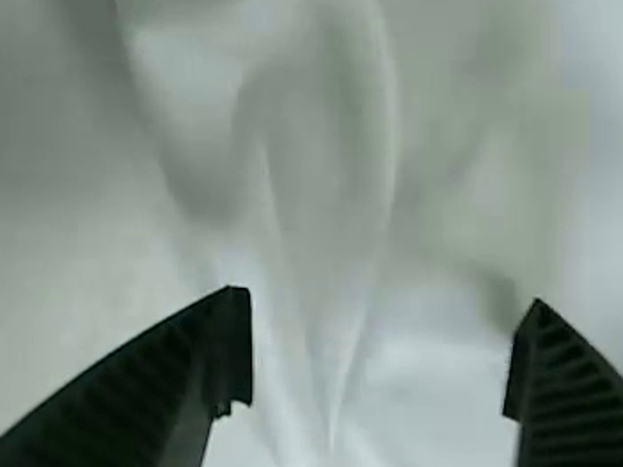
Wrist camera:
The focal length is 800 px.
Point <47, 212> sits 148 mm from the camera.
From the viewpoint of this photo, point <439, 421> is 165 mm away.
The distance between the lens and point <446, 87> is 144 mm.
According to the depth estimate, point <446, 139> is 147 mm from the camera.
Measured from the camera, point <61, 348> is 154 mm away.
